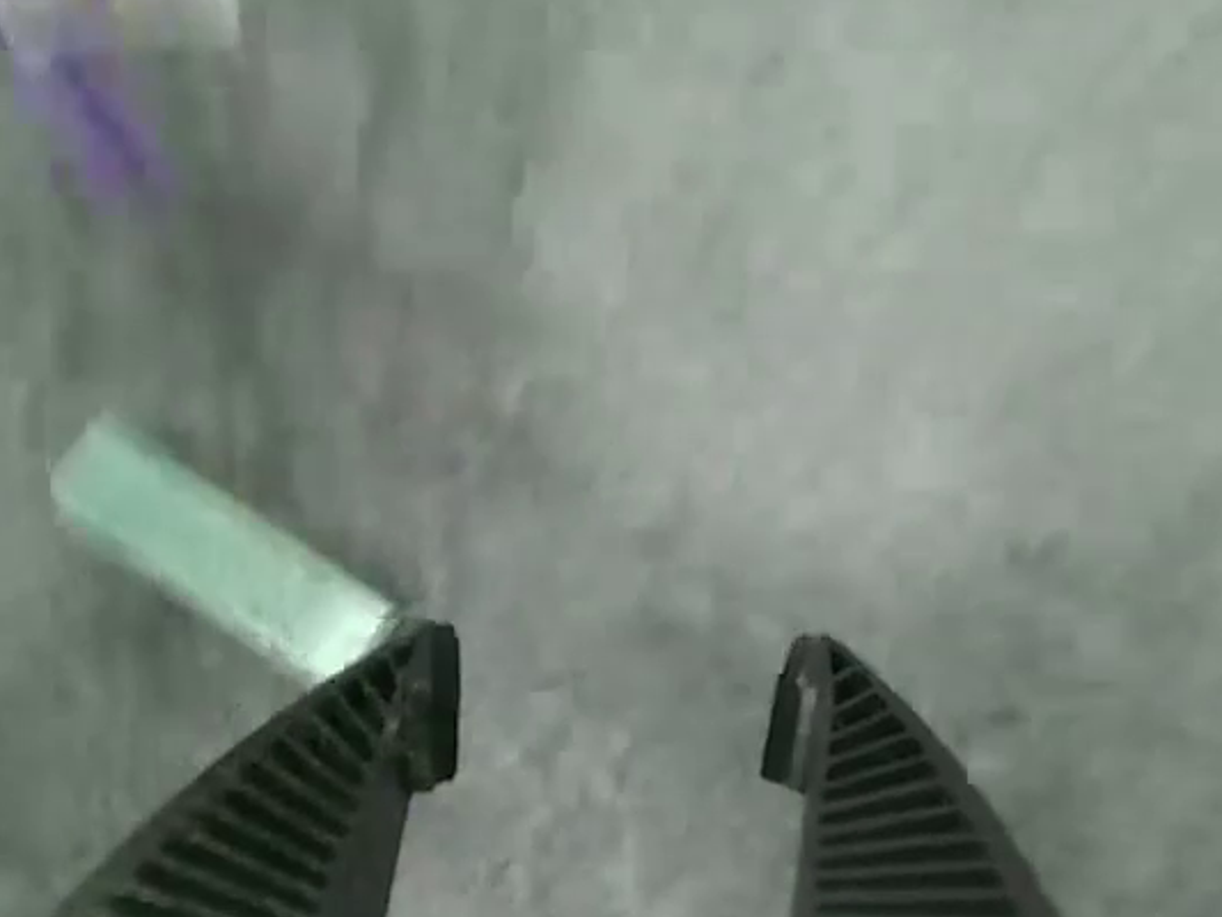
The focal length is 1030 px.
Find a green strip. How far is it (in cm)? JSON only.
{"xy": [248, 576], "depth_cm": 16.8}
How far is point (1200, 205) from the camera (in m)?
0.185
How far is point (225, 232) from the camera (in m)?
0.196
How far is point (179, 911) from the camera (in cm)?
8.2
